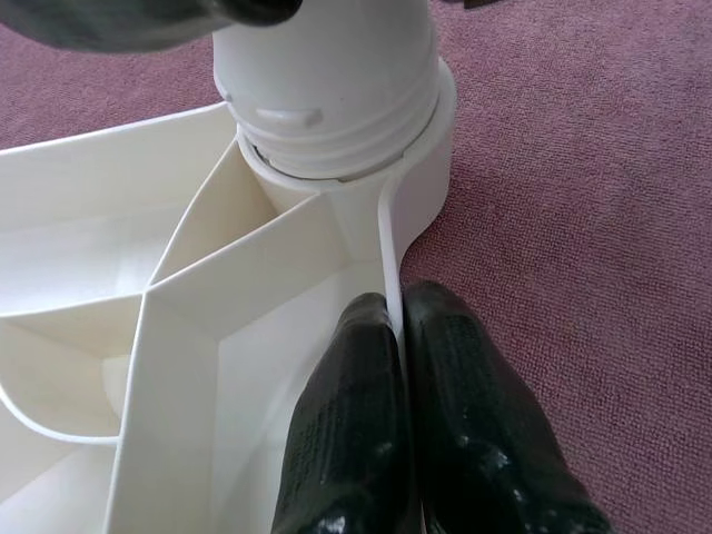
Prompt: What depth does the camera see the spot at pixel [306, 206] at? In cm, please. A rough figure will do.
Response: Its depth is about 11 centimetres.

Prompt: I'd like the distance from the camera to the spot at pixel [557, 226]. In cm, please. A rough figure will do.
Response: Approximately 13 centimetres.

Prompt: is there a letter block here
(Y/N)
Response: N

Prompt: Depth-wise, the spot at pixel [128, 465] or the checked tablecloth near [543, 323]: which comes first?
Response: I can't answer that: there isn't a checked tablecloth in the photo.

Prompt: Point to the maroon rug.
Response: [579, 167]

